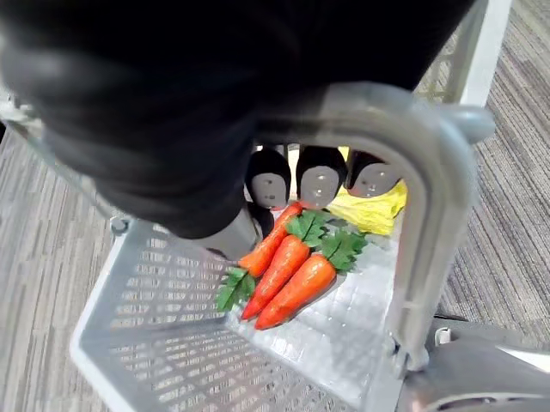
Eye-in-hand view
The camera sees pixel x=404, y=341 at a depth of 143 millimetres.
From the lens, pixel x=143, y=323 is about 307 millimetres away.
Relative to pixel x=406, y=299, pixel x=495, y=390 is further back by 69 millimetres.
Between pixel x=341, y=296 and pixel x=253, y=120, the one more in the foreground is pixel x=253, y=120.
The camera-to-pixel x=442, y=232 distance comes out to 74 millimetres.
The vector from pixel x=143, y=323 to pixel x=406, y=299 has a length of 299 millimetres.
